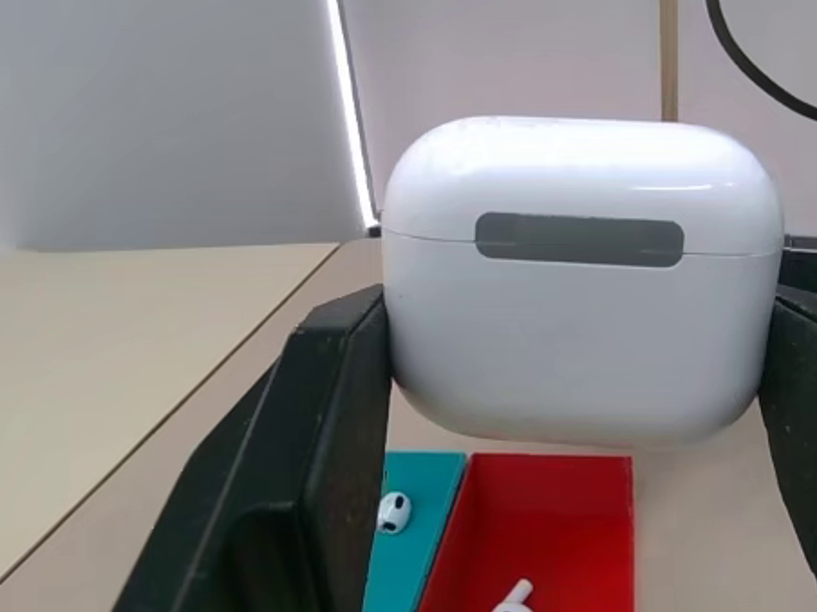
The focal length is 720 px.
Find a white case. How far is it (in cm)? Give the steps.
Location: (577, 278)
Opposite edges: (384, 273), (774, 291)
Span in pixels = √((774 - 384)² + (291 - 273)²) = 390 px
Real span ≈ 4.9 cm
Distance = focal length × real span / span in pixels = 720 × 4.9 / 390 = 9.0 cm
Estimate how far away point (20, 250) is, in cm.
79.5
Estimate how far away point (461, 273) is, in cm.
8.9
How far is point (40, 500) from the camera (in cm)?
39.0
